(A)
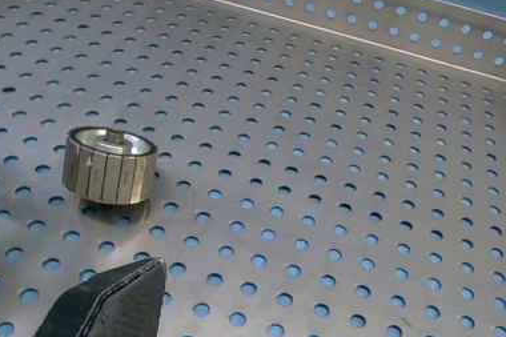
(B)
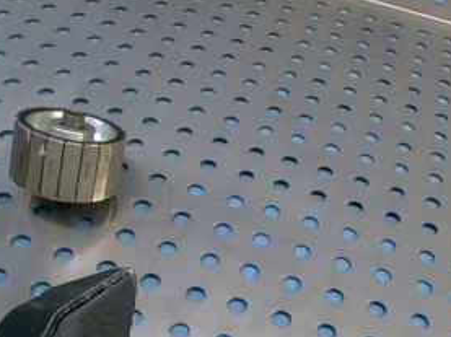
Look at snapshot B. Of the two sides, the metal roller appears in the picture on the left.
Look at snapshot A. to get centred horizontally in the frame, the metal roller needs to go right.
